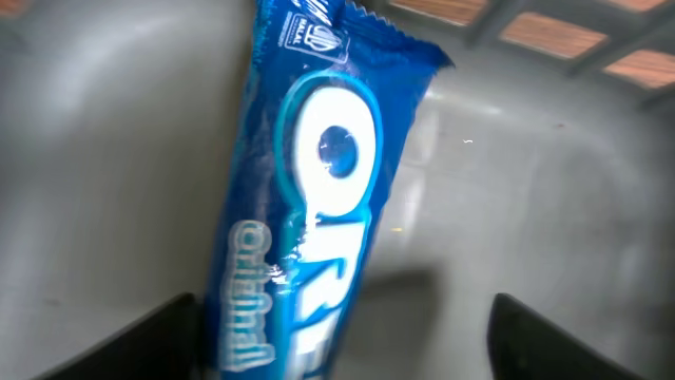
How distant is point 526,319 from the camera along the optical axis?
7.5 centimetres

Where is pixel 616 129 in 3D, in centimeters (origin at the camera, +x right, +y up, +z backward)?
(11.2, 2.5, -13.7)

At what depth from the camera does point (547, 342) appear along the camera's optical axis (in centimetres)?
6.9

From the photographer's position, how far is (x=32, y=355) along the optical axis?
0.410 feet

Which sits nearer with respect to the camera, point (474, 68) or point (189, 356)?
point (189, 356)

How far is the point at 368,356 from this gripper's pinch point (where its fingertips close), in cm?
5.0

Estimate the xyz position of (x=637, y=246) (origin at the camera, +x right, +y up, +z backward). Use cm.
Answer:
(12.1, -2.2, -13.7)

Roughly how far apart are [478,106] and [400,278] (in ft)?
0.24

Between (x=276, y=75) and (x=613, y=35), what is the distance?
5.61 inches

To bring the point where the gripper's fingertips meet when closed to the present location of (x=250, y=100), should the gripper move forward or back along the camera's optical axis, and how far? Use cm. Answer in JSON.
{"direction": "back", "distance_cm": 1.8}

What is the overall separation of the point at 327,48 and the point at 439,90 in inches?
2.74

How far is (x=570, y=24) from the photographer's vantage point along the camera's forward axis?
13.6 centimetres

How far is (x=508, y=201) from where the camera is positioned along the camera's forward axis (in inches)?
5.33

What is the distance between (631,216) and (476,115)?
0.249 ft

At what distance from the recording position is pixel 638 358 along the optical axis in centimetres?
13.7

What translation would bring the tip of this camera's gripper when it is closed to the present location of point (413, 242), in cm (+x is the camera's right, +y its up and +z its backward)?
(3.0, 1.4, -3.9)

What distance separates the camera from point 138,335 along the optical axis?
0.07 m

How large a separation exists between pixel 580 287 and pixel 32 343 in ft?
0.69

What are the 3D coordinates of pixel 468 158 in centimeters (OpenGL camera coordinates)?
(5.1, 1.3, -13.5)

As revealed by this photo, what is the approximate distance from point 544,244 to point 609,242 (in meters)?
0.03

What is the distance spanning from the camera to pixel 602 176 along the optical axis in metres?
0.14

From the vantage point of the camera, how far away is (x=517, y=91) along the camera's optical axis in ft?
0.45

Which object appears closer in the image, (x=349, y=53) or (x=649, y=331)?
(x=349, y=53)

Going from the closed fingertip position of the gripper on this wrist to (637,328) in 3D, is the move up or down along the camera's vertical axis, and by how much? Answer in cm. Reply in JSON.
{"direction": "down", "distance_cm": 2.2}

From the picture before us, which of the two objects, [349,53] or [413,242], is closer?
[349,53]
